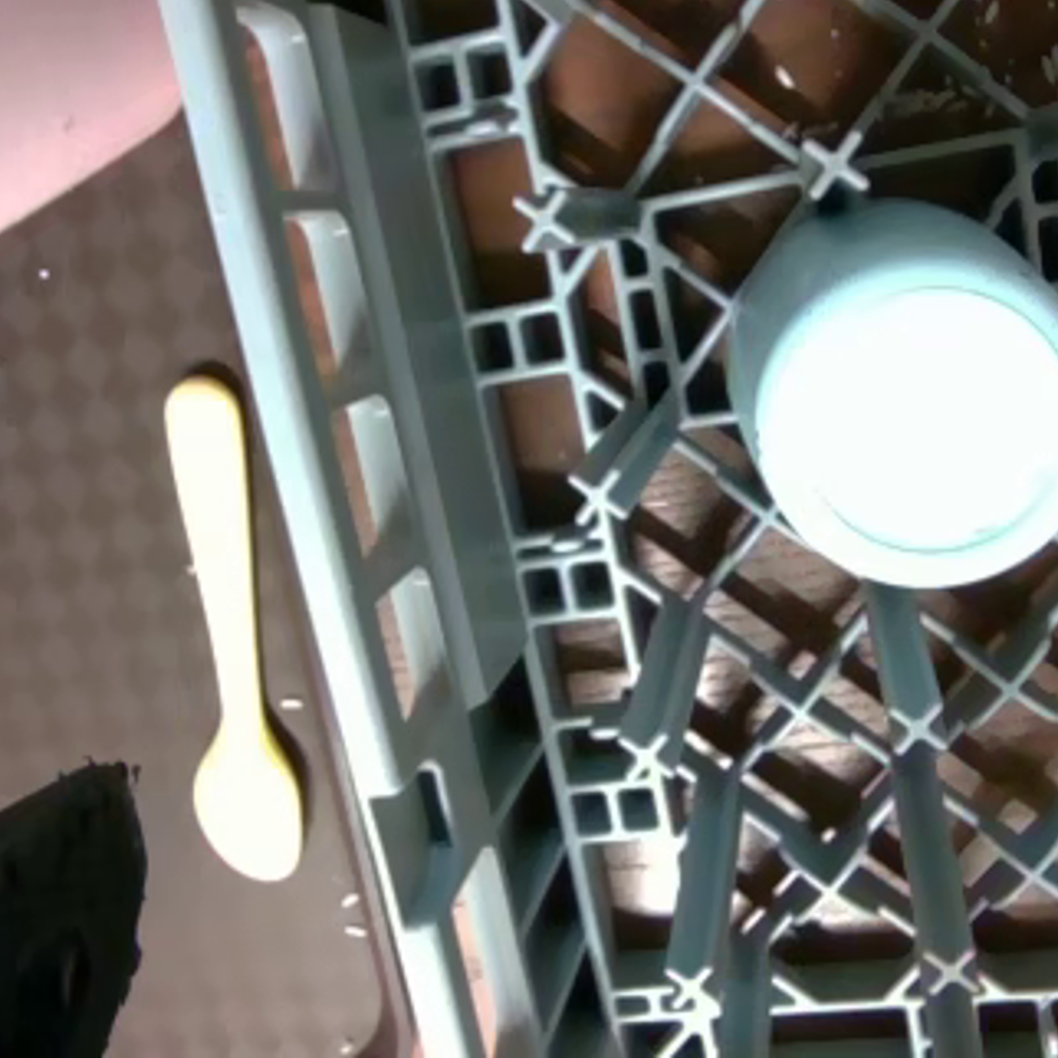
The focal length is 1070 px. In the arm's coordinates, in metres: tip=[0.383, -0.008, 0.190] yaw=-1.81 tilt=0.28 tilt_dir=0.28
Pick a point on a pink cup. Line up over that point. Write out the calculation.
Pink cup: at (1, 87)
Going straight down, the gripper lands at: (742, 464)
Gap right in the picture ≈ -0.153 m
Gap up in the picture ≈ 0.087 m
Picture right, in the arm's axes = (cos(yaw), sin(yaw)) = (cos(-1.81), sin(-1.81)) = (-0.237, -0.972)
Picture up, in the arm's axes = (-sin(yaw), cos(yaw)) = (0.972, -0.237)
Move = gap right * picture right + gap up * picture up = -0.153 * (-0.237, -0.972) + 0.087 * (0.972, -0.237) = (0.121, 0.128) m
New position = tip + move = (0.383, -0.008) + (0.121, 0.128) = (0.504, 0.120) m
Length of the move = sqrt(0.121^2 + 0.128^2) = 0.176 m
Lined up to begin with (within 0.02 m)? 0.176 >= 0.02, so no
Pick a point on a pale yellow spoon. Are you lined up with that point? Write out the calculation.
Pale yellow spoon: at (248, 800)
Going straight down, the gripper lands at: (742, 464)
Gap right in the picture ≈ -0.149 m
Gap up in the picture ≈ -0.111 m
Picture right, in the arm's axes = (cos(yaw), sin(yaw)) = (cos(-1.81), sin(-1.81)) = (-0.237, -0.972)
Picture up, in the arm's axes = (-sin(yaw), cos(yaw)) = (0.972, -0.237)
Move = gap right * picture right + gap up * picture up = -0.149 * (-0.237, -0.972) + (-0.111) * (0.972, -0.237) = (-0.073, 0.171) m
New position = tip + move = (0.383, -0.008) + (-0.073, 0.171) = (0.310, 0.163) m
Length of the move = sqrt((-0.073)^2 + 0.171^2) = 0.186 m
Lined up (within 0.02 m)? 0.186 >= 0.02, so no
